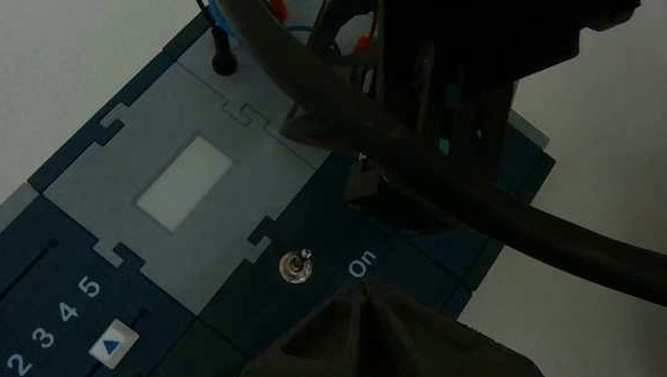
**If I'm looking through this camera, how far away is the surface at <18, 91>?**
I'd say 34.0 centimetres.

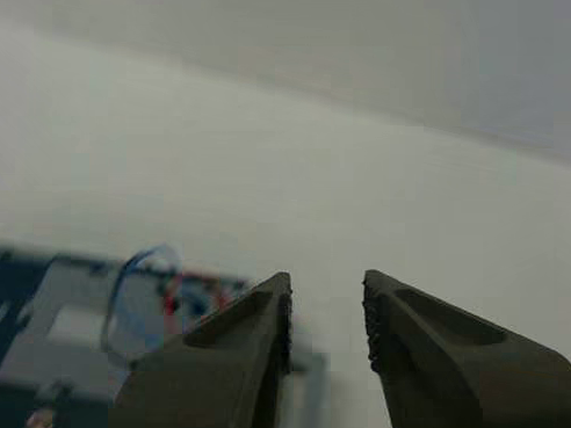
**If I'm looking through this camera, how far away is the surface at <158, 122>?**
I'd say 62.7 centimetres.

